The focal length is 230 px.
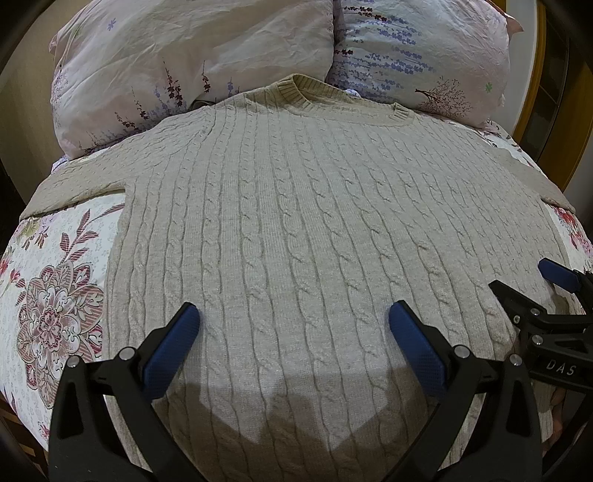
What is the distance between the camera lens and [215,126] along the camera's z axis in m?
0.237

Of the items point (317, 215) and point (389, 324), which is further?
point (317, 215)

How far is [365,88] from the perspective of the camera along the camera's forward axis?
11.61 inches

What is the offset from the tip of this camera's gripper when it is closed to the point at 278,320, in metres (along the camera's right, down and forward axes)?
(-0.009, 0.005, -0.016)

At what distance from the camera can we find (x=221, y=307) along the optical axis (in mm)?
118

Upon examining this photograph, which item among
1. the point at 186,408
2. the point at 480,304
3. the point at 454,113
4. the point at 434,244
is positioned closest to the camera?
the point at 186,408

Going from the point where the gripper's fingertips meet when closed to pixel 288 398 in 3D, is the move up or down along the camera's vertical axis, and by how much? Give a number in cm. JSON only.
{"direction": "down", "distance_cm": 3.9}

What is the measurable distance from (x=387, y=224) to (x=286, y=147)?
0.125 meters

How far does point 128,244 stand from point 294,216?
129 millimetres

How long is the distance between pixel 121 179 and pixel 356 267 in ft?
0.829

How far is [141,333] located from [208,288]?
0.174ft

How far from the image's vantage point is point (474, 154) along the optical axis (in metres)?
0.233

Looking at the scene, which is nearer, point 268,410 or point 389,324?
point 268,410

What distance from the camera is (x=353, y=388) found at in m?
0.094

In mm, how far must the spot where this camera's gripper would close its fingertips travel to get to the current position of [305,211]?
64

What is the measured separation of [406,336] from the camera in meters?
0.094

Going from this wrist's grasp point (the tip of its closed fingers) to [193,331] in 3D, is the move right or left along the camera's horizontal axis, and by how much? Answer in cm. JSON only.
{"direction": "left", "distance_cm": 5.4}

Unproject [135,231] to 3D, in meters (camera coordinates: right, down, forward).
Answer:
(-0.127, -0.010, 0.145)

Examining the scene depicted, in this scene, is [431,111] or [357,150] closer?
[357,150]

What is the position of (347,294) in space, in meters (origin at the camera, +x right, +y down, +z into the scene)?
(0.028, 0.028, 0.123)

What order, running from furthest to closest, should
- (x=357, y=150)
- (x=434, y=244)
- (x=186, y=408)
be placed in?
1. (x=357, y=150)
2. (x=434, y=244)
3. (x=186, y=408)

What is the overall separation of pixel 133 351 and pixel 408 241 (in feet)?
0.544

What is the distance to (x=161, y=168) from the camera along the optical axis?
0.194 metres

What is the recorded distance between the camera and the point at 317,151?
207 mm

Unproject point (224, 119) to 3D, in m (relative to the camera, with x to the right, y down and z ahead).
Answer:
(-0.092, -0.159, 0.248)

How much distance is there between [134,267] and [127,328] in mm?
44

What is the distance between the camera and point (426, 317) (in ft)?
0.368
